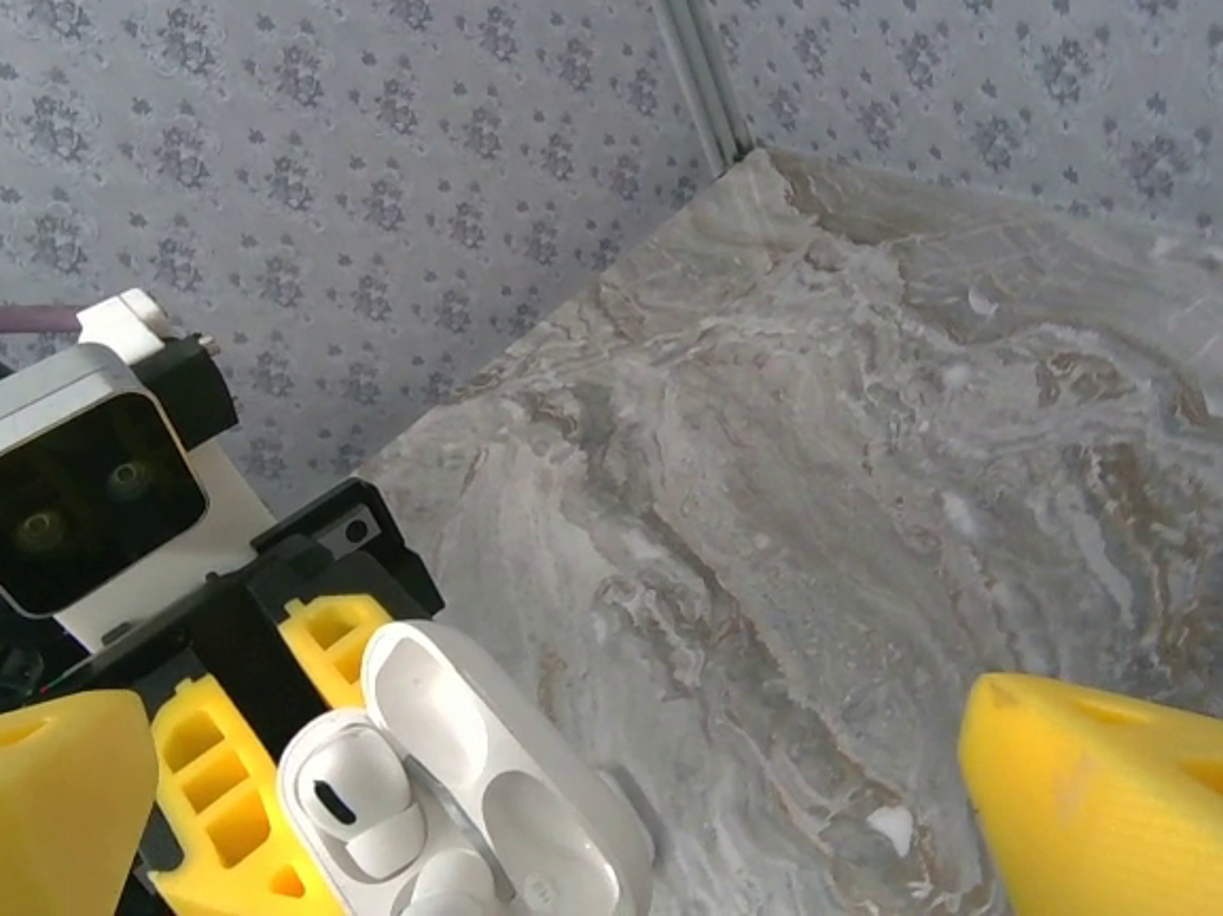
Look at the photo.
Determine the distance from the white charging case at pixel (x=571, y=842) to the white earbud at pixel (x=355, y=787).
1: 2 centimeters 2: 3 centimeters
2: 3 centimeters
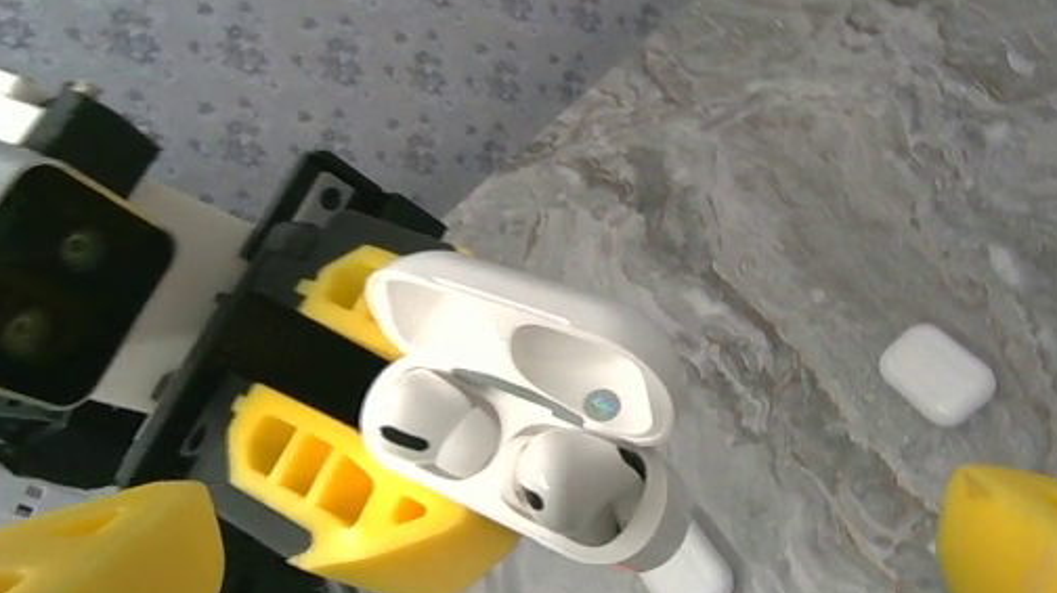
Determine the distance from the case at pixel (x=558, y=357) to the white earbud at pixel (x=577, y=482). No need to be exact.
2 centimeters
